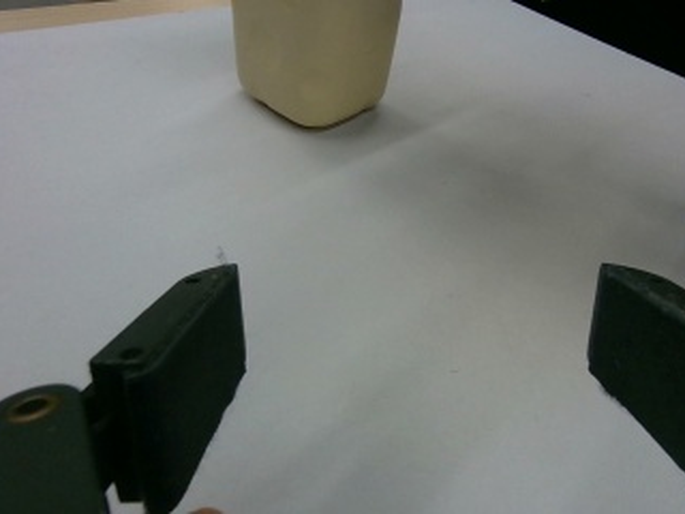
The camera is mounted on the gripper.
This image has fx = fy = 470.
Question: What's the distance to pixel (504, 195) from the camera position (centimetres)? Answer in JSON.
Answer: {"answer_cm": 28.2}

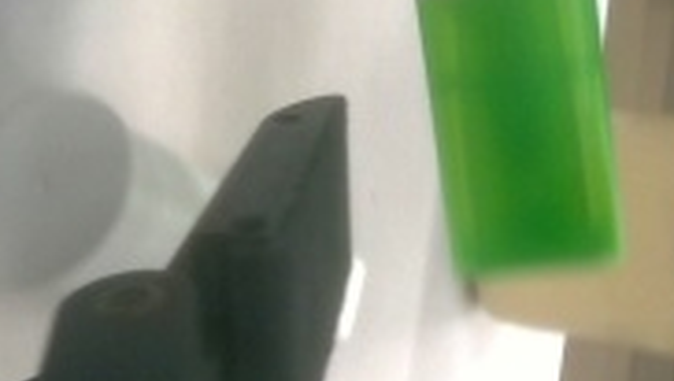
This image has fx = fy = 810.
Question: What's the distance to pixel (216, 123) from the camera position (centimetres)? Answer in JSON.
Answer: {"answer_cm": 16.7}

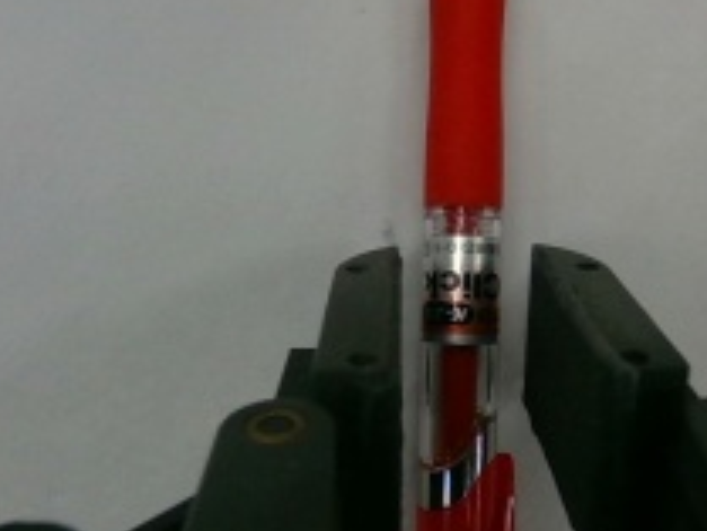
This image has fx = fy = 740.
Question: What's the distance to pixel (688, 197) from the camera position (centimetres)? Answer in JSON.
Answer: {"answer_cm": 11.4}

